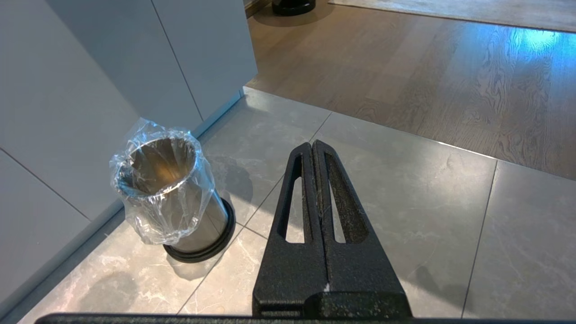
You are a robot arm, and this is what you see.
Operator: The trash bin near (x=173, y=197): less than 1000 millimetres from camera?
Robot: yes
Operator: Please tell me the depth of the spot at pixel (x=57, y=18) as seen from the camera. No need to be exact. Don't use digits.
Robot: six hundred nine millimetres
Operator: How far off is the spot at pixel (x=554, y=227) from whoever took this picture? No need to be exact. Don't use digits.
Robot: seven hundred seventy-five millimetres
Operator: Give me the depth of the spot at pixel (x=205, y=82). No need to be exact. Don't use digits.
Robot: one thousand ten millimetres
Operator: Which has the larger depth value, the spot at pixel (x=420, y=191) or the spot at pixel (x=403, y=254)?
Robot: the spot at pixel (x=420, y=191)
